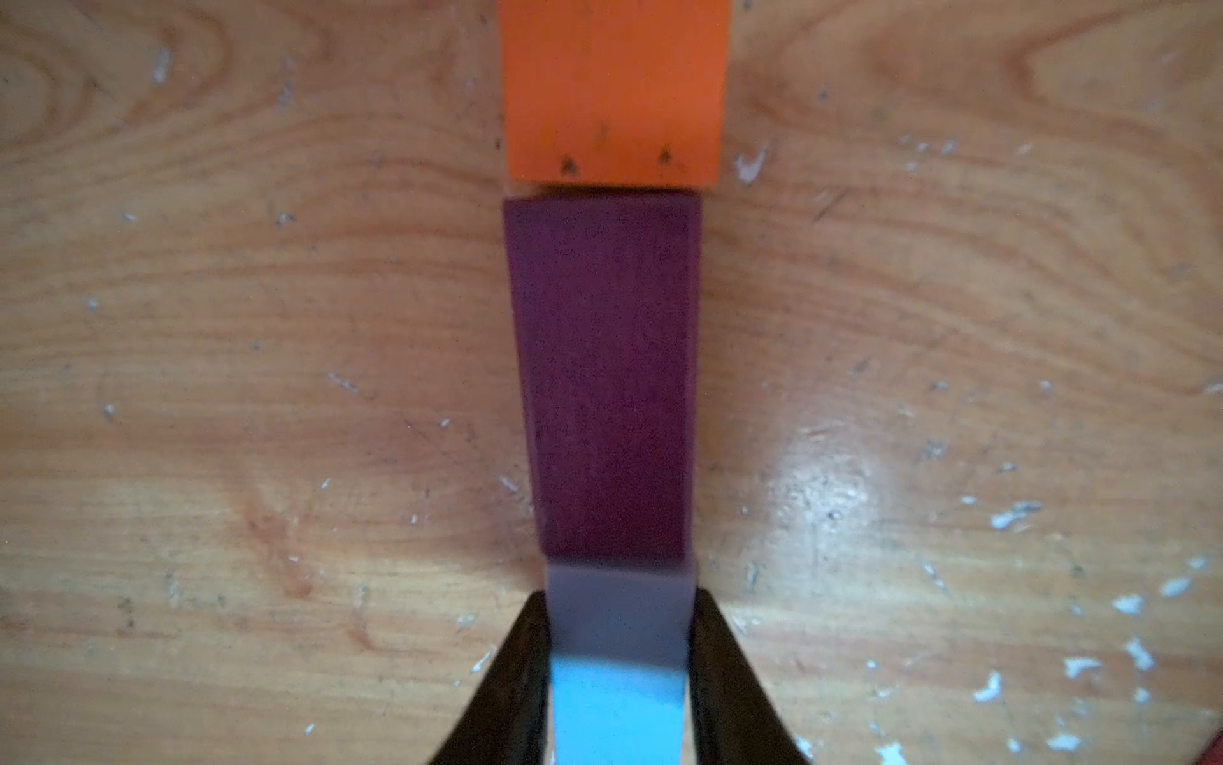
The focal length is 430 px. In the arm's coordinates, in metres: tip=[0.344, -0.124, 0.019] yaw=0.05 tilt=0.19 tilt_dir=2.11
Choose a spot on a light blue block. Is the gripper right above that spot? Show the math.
Light blue block: pixel (615, 702)
Spot straight below the gripper: (619, 611)
Error right in the image ≈ 0.000 m
Error up in the image ≈ -0.011 m
Image right, in the arm's axes = (cos(yaw), sin(yaw)) = (cos(0.05), sin(0.05)) = (0.999, 0.050)
Image up, in the arm's axes = (-sin(yaw), cos(yaw)) = (-0.050, 0.999)
Move = error right × image right + error up × image up = 0.000 × (0.999, 0.050) + (-0.011) × (-0.050, 0.999) = (0.001, -0.011) m
Goal = tip + move = (0.344, -0.124) + (0.001, -0.011) = (0.345, -0.135) m
Distance to move = √(0.001² + (-0.011)²) = 0.011 m
Lined up (within 0.02 m)? 0.011 < 0.02, so yes
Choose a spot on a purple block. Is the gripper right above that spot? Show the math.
Purple block: pixel (609, 370)
Spot straight below the gripper: (619, 611)
Error right in the image ≈ -0.001 m
Error up in the image ≈ 0.057 m
Image right, in the arm's axes = (cos(yaw), sin(yaw)) = (cos(0.05), sin(0.05)) = (0.999, 0.050)
Image up, in the arm's axes = (-sin(yaw), cos(yaw)) = (-0.050, 0.999)
Move = error right × image right + error up × image up = -0.001 × (0.999, 0.050) + 0.057 × (-0.050, 0.999) = (-0.004, 0.057) m
Goal = tip + move = (0.344, -0.124) + (-0.004, 0.057) = (0.340, -0.067) m
Distance to move = √((-0.004)² + 0.057²) = 0.057 m
Lined up (within 0.02 m)? 0.057 ≥ 0.02, so no
